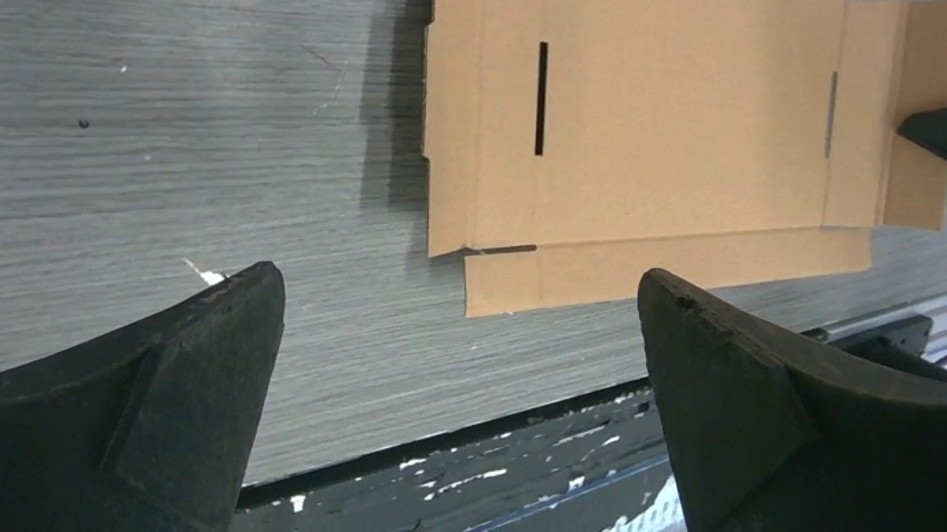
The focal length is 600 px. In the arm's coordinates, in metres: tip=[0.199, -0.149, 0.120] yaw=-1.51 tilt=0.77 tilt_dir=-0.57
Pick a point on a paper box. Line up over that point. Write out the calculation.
Paper box: pixel (670, 134)
Spot straight below the gripper: (327, 187)
Offset right in the image: about 0.174 m
Offset up in the image: about 0.011 m
Image right, in the arm's axes = (cos(yaw), sin(yaw)) = (cos(-1.51), sin(-1.51)) = (0.061, -0.998)
Image up, in the arm's axes = (-sin(yaw), cos(yaw)) = (0.998, 0.061)
Move = offset right * image right + offset up * image up = 0.174 * (0.061, -0.998) + 0.011 * (0.998, 0.061) = (0.022, -0.173) m
Goal = tip + move = (0.199, -0.149) + (0.022, -0.173) = (0.221, -0.322) m
Length of the move = sqrt(0.022^2 + (-0.173)^2) = 0.174 m
Lined up already (within 0.02 m)? 0.174 >= 0.02, so no
